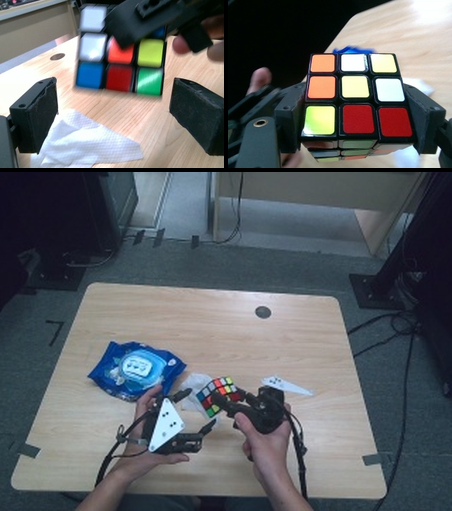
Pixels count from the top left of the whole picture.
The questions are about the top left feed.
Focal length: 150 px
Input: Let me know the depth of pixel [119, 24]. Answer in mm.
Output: around 89 millimeters
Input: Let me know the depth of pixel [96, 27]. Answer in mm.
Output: around 97 millimeters
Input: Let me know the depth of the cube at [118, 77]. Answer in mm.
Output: around 97 millimeters
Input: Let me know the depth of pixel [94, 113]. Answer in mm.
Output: around 255 millimeters
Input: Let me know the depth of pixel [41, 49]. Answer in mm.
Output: around 1619 millimeters
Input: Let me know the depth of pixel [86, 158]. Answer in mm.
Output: around 191 millimeters
